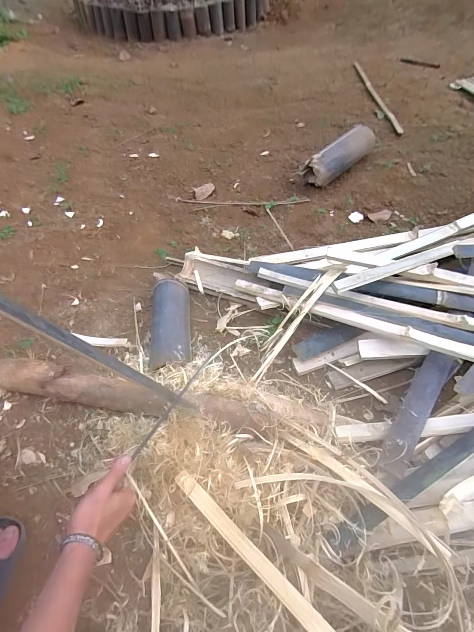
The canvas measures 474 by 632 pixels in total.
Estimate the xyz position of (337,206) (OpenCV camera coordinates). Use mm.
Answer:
(342, -373, 1089)

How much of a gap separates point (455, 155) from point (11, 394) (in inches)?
64.57

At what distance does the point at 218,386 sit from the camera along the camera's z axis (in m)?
0.656

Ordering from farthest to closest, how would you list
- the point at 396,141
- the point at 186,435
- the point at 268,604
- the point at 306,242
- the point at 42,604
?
the point at 396,141 > the point at 306,242 > the point at 186,435 > the point at 268,604 > the point at 42,604

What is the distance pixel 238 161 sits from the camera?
1255mm

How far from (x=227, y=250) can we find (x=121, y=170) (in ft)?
1.943

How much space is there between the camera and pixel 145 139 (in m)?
1.382

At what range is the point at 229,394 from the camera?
0.646m

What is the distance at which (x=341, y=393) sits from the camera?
69.6 centimetres

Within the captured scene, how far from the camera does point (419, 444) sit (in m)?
0.586

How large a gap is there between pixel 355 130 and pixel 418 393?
3.140ft

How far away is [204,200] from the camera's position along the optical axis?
1098mm

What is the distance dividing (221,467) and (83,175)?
1130 millimetres

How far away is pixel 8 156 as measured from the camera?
123.8 centimetres

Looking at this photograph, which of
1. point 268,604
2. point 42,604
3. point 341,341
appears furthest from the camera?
point 341,341

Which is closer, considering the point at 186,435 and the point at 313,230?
the point at 186,435

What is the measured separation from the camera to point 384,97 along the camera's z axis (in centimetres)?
151.9

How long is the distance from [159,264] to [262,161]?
2.078 feet

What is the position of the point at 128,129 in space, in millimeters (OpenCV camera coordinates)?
(-483, -834, 1427)

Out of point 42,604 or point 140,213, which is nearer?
point 42,604

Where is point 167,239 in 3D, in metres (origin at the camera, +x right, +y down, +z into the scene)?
(-0.213, -0.237, 0.986)

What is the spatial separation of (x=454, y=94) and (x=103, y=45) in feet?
6.745

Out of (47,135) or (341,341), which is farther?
(47,135)
